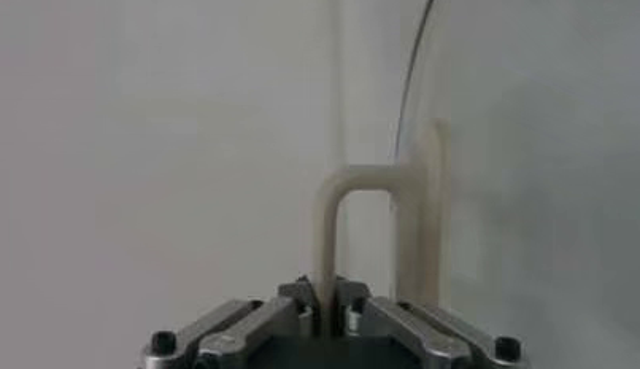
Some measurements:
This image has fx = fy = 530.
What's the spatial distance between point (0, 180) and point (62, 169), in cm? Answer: 7 cm.
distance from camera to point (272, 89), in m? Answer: 0.55 m.
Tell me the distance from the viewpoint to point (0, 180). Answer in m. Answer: 0.53 m.
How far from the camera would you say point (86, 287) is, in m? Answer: 0.56 m.
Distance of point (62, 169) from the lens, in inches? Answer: 21 in.
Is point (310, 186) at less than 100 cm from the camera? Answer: Yes.
